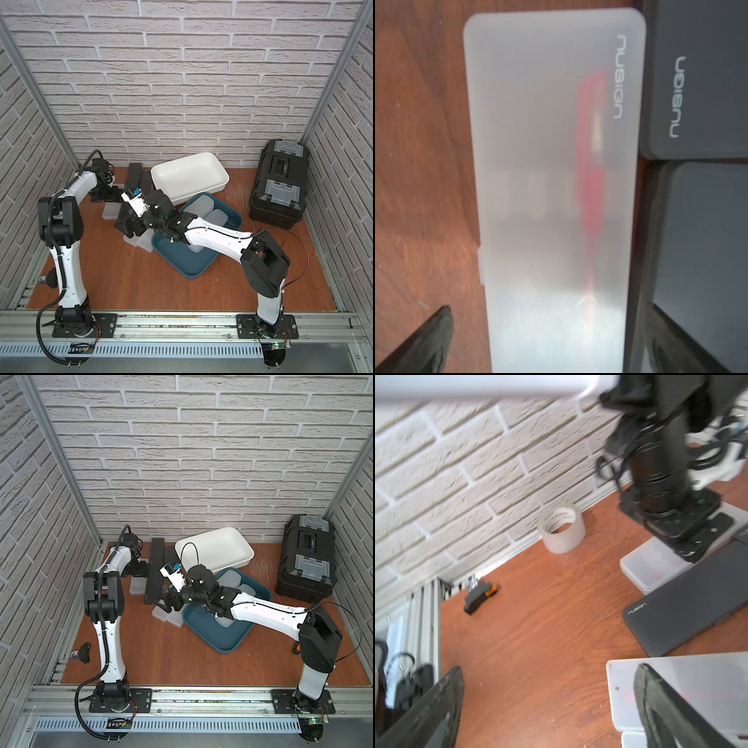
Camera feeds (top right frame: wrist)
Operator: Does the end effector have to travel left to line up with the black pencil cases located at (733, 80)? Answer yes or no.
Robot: No.
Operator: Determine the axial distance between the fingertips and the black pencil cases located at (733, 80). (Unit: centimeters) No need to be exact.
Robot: About 3 centimeters along the axis.
